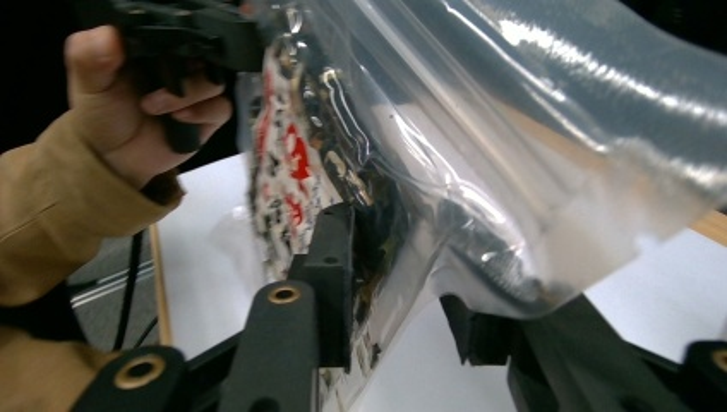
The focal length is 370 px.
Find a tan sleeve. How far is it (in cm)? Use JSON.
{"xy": [69, 205], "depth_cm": 28.4}
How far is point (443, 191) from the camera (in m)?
0.076
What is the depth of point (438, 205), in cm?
7.6
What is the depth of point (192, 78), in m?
0.232
